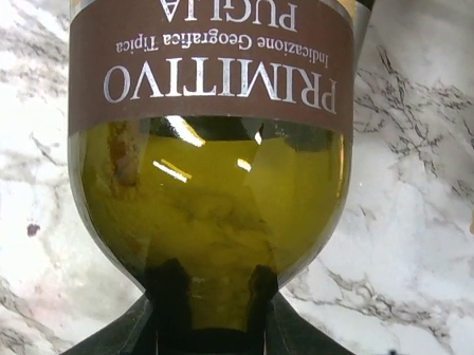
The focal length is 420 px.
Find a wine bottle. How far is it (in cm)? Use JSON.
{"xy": [211, 87], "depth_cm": 7.7}
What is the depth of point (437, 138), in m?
0.29
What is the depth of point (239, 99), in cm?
7.8
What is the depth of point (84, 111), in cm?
8.9
